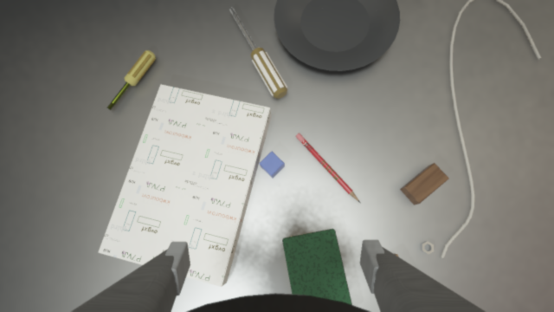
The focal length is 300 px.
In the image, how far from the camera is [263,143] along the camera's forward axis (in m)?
0.395

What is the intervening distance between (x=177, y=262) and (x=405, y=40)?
435 millimetres

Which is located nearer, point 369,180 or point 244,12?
point 369,180

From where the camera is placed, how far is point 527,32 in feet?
1.378

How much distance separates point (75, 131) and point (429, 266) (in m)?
0.487

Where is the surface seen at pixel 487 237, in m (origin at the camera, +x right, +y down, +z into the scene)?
(0.250, 0.097, 0.359)

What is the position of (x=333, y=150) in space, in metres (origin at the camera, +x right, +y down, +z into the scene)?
(0.074, -0.007, 0.394)

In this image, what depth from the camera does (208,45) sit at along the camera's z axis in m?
0.441

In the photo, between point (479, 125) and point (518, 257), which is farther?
point (479, 125)

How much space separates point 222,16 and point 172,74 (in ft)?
0.379

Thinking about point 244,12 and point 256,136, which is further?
point 244,12

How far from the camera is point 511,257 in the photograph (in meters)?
0.352

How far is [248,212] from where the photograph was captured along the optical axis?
379 mm

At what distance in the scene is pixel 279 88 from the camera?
395mm

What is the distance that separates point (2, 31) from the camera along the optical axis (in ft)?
1.521

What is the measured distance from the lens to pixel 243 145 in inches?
14.59

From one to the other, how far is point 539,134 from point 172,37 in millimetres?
515
